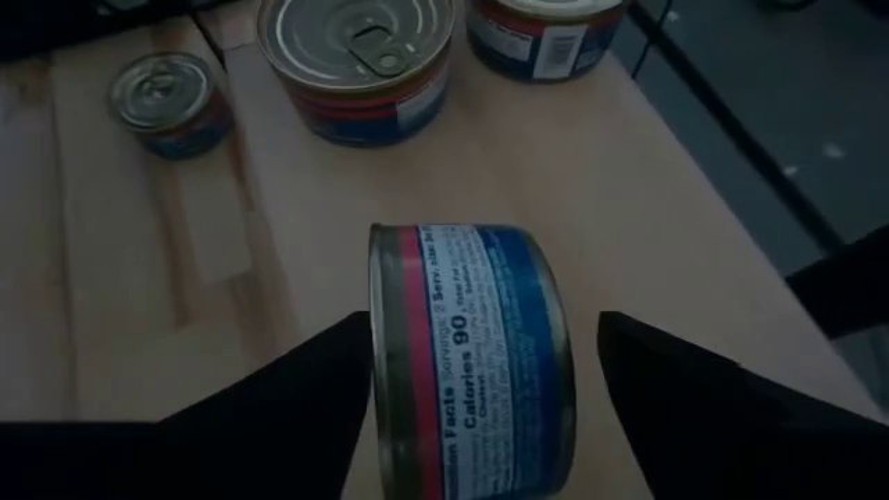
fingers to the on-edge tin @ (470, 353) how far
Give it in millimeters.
around 13 mm
